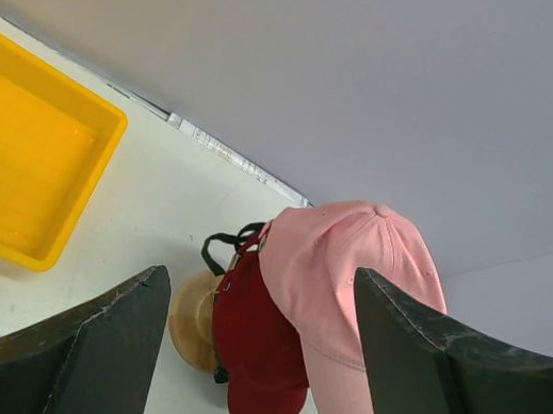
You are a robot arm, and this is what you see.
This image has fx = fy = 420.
1. Please report the distance between the lens and the spot at pixel (x=104, y=233).
a: 0.573m b: 1.225m
a
2. Is the spot at pixel (x=139, y=338) farther from the camera than the spot at pixel (x=134, y=16)?
a: No b: Yes
a
3. am i right that the spot at pixel (x=211, y=23) is further from camera than the spot at pixel (x=547, y=27)
a: No b: Yes
b
4. The spot at pixel (x=104, y=233) and the spot at pixel (x=257, y=387): distance?
a: 0.089m b: 0.197m c: 0.293m d: 0.132m
c
5. Need depth of the spot at pixel (x=307, y=141) from the camera.
a: 1.458m b: 0.727m
b
6. distance from the spot at pixel (x=134, y=16) to the spot at pixel (x=307, y=141)?
a: 0.548m b: 0.933m c: 0.322m
c
